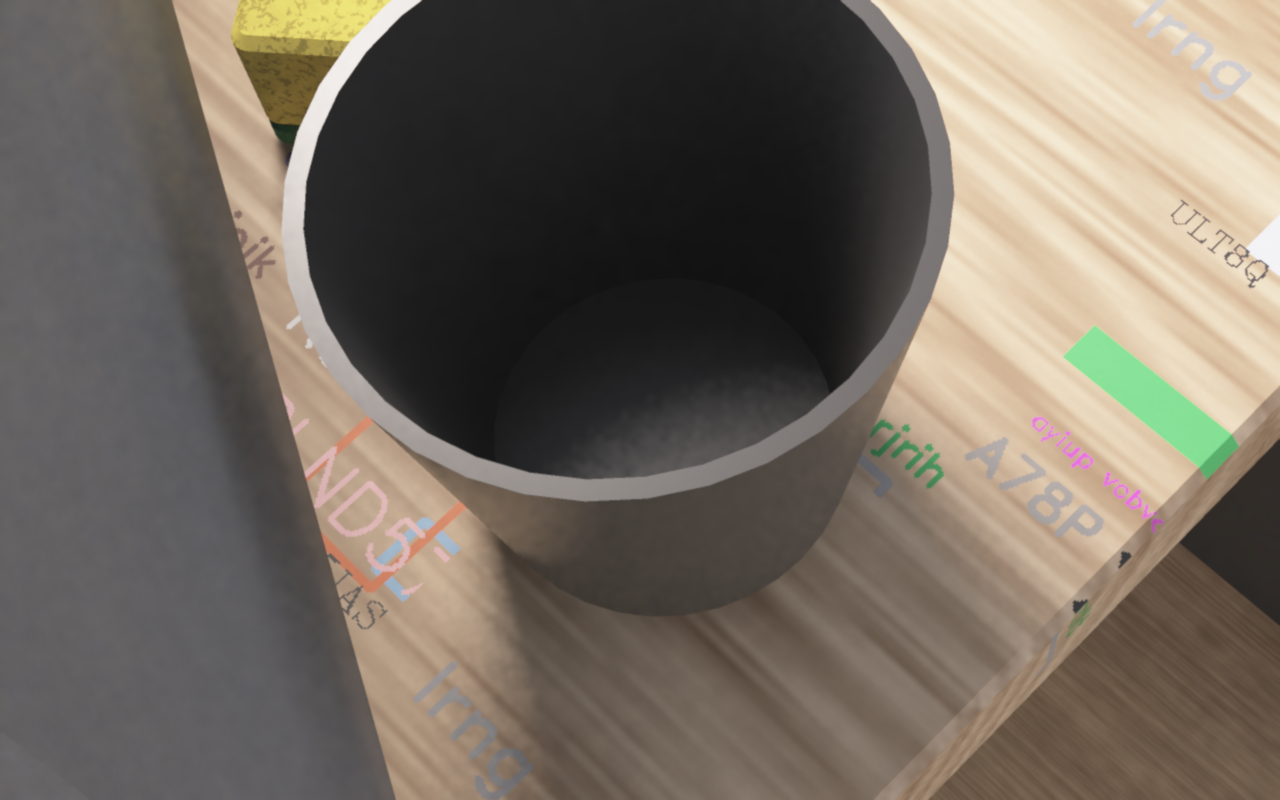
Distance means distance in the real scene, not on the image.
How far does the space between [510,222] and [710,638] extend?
7.6 cm

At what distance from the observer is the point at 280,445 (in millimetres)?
353

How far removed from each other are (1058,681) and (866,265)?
0.892 m

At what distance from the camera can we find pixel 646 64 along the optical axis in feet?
1.094

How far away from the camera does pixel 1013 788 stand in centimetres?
116.1

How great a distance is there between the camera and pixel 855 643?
13.86 inches

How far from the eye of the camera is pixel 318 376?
38.1 cm

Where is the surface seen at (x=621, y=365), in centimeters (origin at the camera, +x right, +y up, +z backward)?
(-0.3, 0.6, -37.2)

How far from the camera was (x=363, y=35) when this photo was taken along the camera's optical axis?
1.006ft

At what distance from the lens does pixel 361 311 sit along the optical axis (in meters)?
0.311

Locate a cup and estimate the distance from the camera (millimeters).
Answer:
(624, 269), 375 millimeters

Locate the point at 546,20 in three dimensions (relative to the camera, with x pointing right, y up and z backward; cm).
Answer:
(-1.4, 5.7, -32.3)

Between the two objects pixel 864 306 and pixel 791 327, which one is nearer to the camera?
pixel 864 306

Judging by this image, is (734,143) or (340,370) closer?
(340,370)

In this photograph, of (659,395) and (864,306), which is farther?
(659,395)

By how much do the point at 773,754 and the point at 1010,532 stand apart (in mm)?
54

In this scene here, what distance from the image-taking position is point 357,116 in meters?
0.309

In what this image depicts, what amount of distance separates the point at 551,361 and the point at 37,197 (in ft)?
0.531
